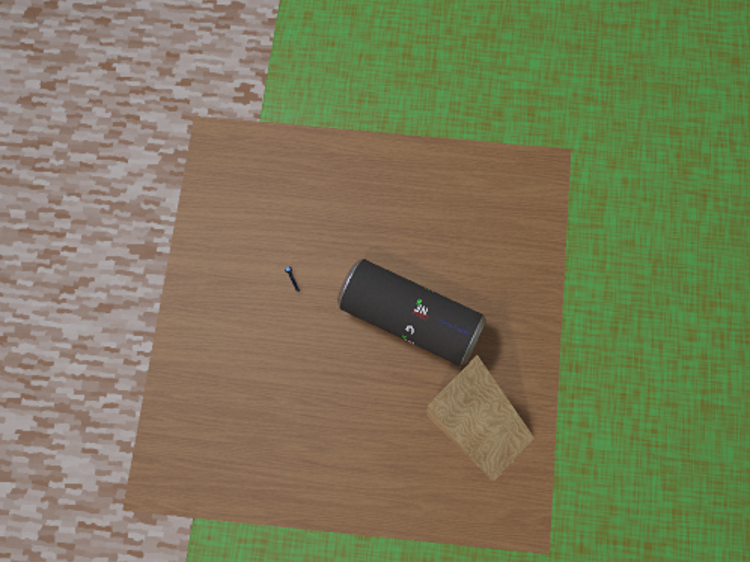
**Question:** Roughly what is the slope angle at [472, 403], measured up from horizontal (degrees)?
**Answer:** 55

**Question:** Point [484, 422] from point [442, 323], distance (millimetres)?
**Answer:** 96

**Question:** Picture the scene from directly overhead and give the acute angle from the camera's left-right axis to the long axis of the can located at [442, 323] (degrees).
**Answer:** 26

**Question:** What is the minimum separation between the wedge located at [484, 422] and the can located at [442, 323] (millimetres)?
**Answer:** 6

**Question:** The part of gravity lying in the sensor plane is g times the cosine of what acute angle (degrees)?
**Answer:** 76

